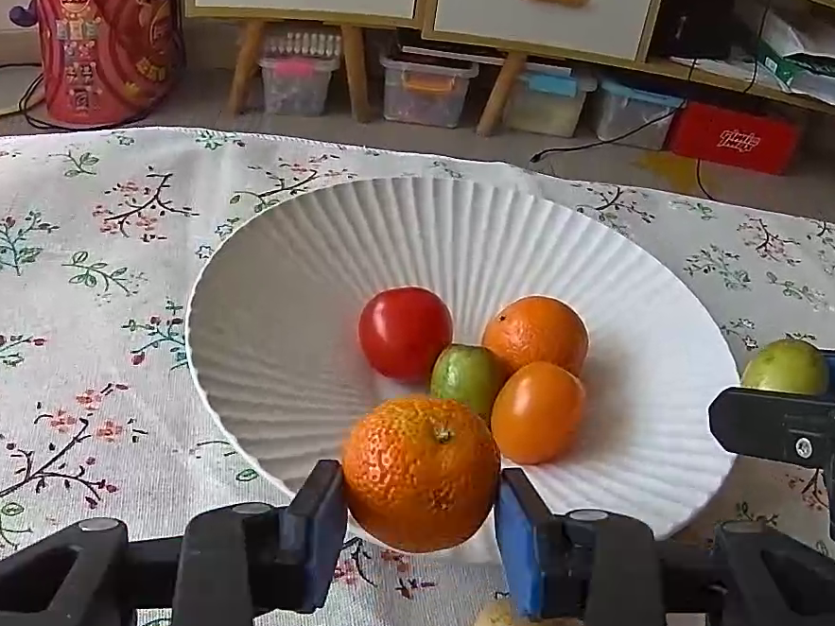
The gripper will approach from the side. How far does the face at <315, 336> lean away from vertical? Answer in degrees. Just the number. 66
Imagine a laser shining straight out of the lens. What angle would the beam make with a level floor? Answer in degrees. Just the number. 39
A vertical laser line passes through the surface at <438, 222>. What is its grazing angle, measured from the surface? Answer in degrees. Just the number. 63
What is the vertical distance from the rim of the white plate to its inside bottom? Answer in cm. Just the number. 3.1
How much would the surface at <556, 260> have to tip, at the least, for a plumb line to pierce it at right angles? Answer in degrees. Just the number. 29
